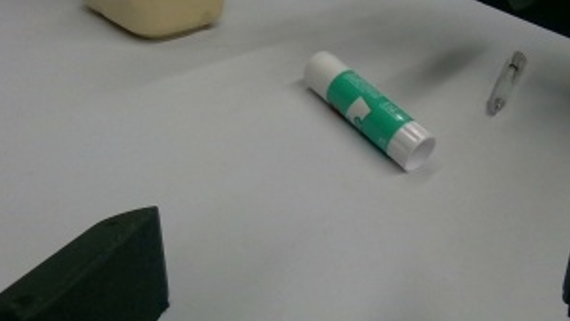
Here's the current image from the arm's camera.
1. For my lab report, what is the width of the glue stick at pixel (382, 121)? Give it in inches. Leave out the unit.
0.9
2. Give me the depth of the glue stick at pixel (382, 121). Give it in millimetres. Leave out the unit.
232
